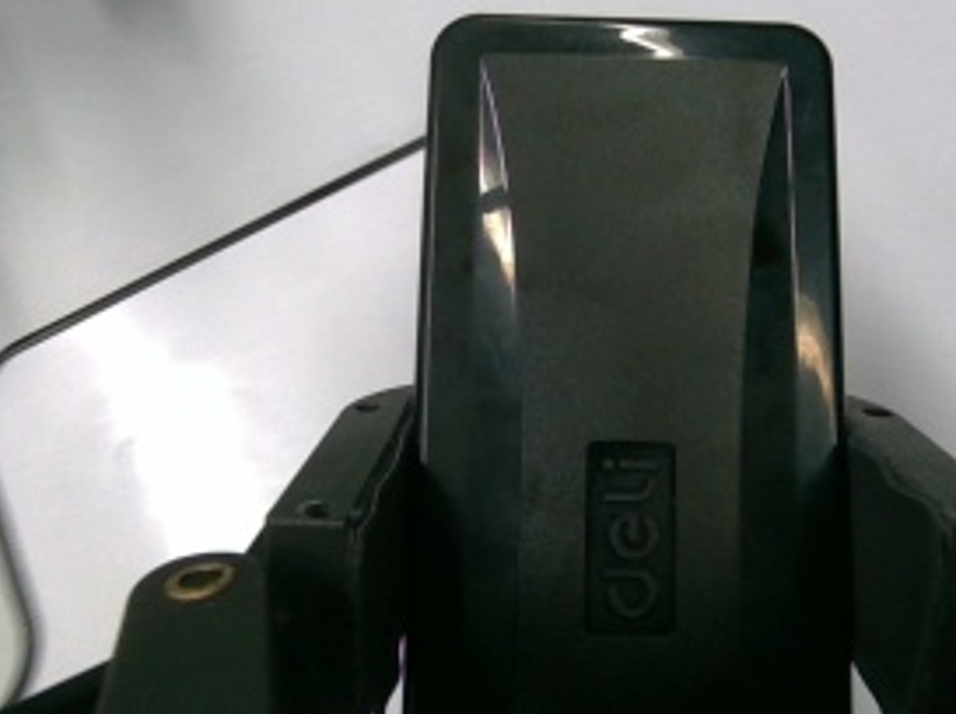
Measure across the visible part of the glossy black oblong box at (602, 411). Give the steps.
Actual size ≈ 4.2 cm
Edge pixels: (421, 411), (838, 411)
Apparent size = 838 − 421 = 417 px
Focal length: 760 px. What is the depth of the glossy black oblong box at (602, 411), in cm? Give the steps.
Depth = focal length × actual size / apparent size = 760 × 4.2 / 417 = 7.7 cm
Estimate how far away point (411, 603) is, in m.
0.075
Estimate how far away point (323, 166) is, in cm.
19.9
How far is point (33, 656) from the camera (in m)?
0.161
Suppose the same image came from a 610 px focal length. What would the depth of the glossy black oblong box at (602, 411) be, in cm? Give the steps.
Depth = focal length × actual size / apparent size = 610 × 4.2 / 417 = 6.1 cm
